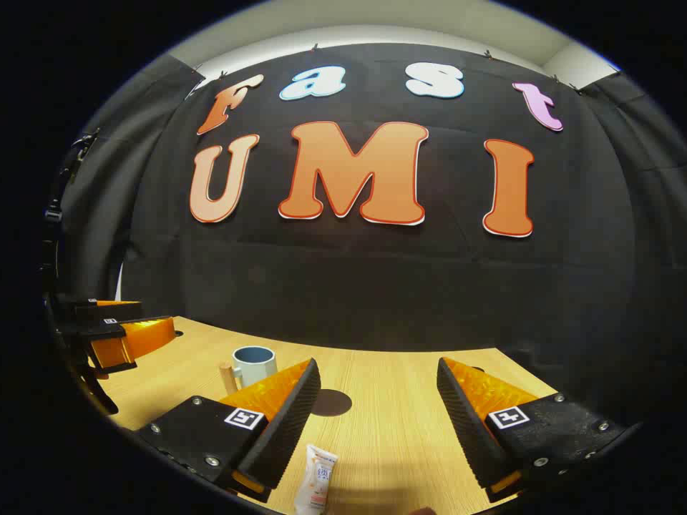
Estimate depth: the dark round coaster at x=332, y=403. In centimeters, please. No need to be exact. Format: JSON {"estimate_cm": 32}
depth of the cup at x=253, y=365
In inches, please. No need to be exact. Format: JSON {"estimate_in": 11}
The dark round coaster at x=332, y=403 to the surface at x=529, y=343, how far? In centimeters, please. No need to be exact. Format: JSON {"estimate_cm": 57}
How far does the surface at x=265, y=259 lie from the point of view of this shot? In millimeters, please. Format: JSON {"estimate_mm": 582}
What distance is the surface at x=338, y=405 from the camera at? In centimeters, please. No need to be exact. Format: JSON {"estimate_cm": 31}
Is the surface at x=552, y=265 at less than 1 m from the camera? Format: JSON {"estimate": true}
